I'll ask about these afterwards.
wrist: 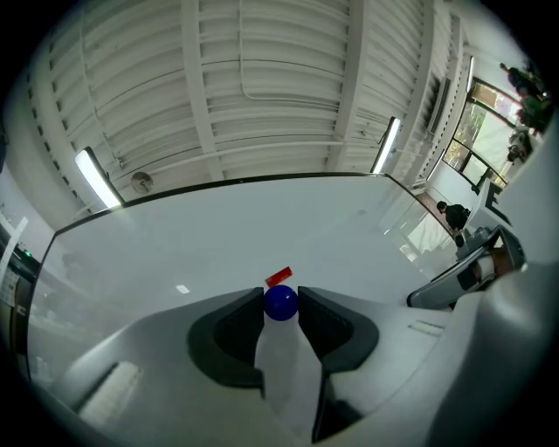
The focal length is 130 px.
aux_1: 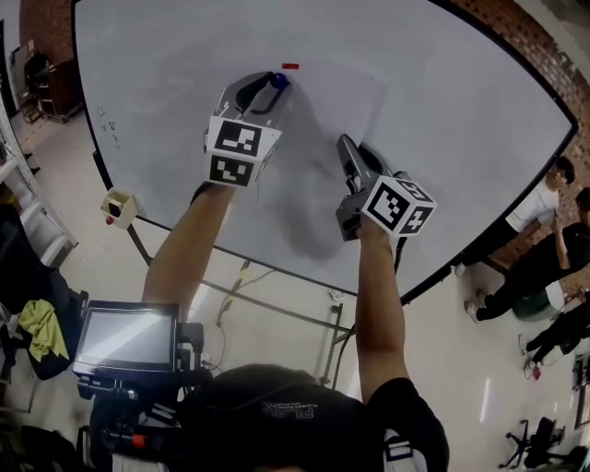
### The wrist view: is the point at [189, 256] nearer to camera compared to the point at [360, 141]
yep

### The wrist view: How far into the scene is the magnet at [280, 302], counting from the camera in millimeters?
Estimated at 85 millimeters.

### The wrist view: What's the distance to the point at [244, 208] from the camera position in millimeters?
Somewhere near 215 millimeters.

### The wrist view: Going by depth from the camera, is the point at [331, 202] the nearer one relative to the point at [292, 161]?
yep

